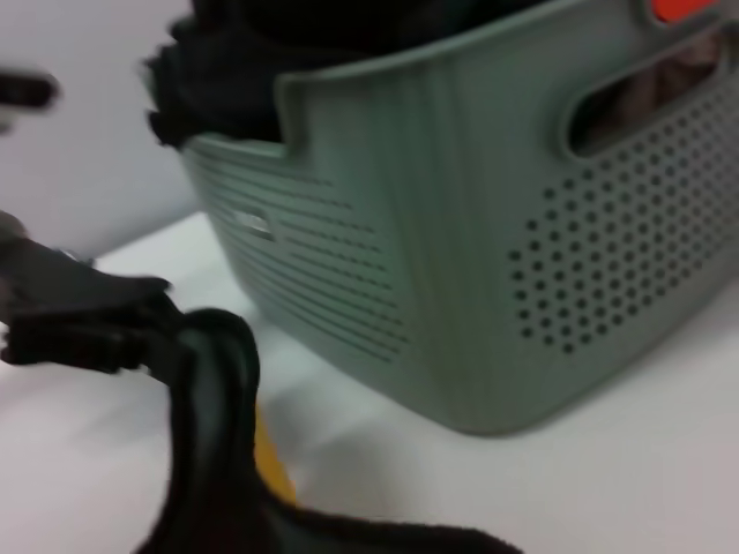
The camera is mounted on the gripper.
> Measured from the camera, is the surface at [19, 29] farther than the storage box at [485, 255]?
Yes
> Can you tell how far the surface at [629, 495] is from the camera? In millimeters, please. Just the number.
301
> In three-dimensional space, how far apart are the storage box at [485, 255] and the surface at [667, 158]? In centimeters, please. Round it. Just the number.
11
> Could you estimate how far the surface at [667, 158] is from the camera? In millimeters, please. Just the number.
334
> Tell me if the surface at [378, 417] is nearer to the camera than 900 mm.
Yes
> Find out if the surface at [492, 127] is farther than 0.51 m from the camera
No
